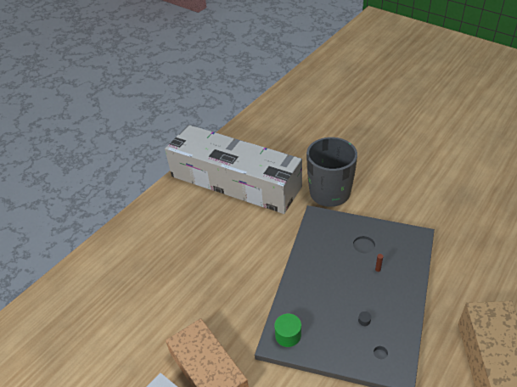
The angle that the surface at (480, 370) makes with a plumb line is 0 degrees.
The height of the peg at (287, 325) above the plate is 2 centimeters.
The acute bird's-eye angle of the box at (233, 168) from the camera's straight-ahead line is 59 degrees.
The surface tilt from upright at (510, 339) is 90 degrees.
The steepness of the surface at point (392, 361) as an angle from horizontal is 0 degrees.
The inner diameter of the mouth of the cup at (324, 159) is 5 centimeters.
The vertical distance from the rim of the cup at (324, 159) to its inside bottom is 5 centimeters.
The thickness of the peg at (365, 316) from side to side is 1 centimeter.
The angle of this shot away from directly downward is 45 degrees.
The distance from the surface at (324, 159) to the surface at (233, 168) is 11 centimeters.
